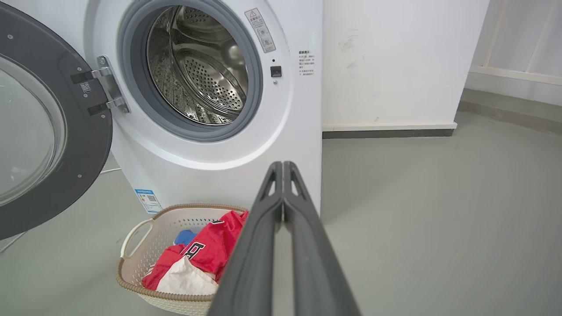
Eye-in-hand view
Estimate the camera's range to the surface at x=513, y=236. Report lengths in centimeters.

About 59.1 centimeters.

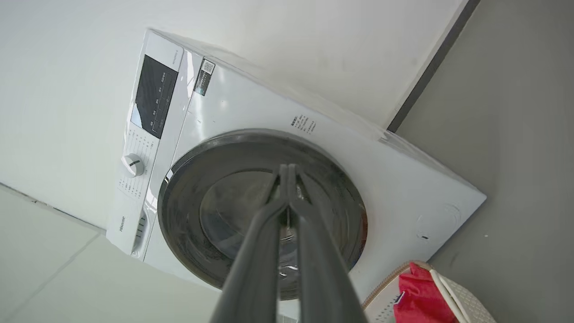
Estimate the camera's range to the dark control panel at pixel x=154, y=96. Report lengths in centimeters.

About 45.7 centimeters.

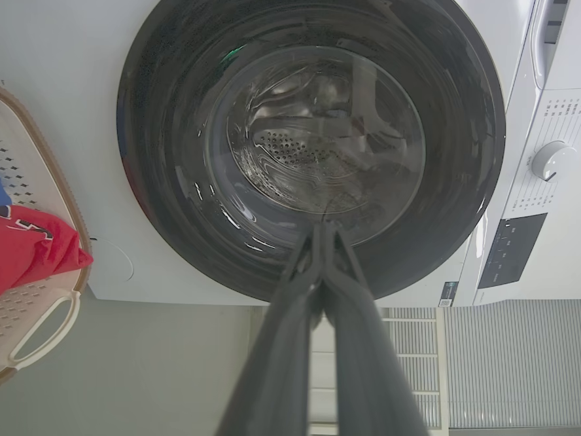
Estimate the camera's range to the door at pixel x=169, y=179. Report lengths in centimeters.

About 45.5 centimeters.

